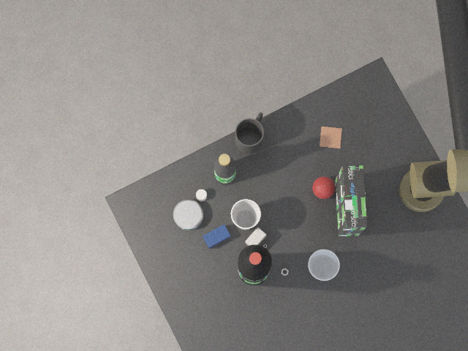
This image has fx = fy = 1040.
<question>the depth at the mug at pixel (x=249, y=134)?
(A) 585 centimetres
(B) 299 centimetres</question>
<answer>(B)</answer>
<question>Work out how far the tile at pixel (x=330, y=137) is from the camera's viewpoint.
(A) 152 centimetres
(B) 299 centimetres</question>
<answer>(B)</answer>
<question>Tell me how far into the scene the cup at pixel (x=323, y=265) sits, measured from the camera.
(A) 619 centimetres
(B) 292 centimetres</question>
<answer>(B)</answer>
